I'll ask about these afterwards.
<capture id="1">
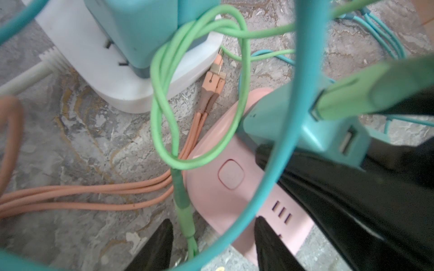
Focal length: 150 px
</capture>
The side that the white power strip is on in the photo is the left.
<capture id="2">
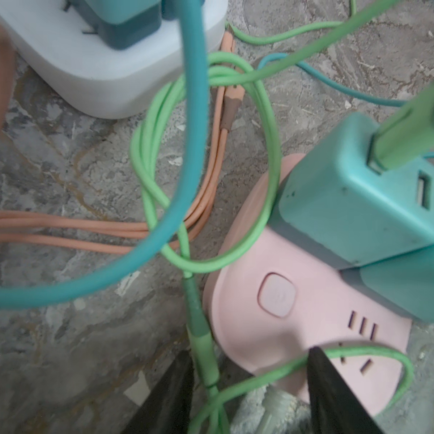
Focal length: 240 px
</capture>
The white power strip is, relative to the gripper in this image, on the left.
